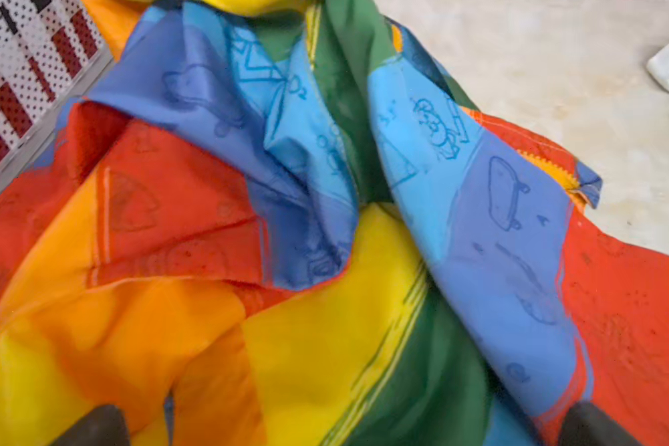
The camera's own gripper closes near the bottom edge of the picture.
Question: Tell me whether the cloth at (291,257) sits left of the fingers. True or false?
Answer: true

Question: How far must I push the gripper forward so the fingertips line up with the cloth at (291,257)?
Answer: Approximately 7.4 cm.

